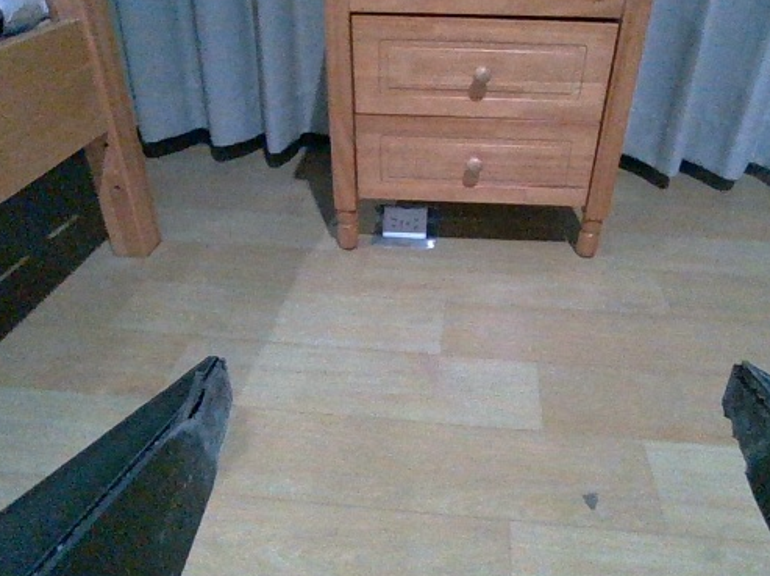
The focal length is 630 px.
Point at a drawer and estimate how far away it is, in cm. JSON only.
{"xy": [453, 66], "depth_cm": 92.9}
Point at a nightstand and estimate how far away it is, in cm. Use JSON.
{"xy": [484, 42], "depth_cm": 91.2}
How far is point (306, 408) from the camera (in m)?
0.783
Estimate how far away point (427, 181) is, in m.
1.029
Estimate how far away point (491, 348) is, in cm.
88.8
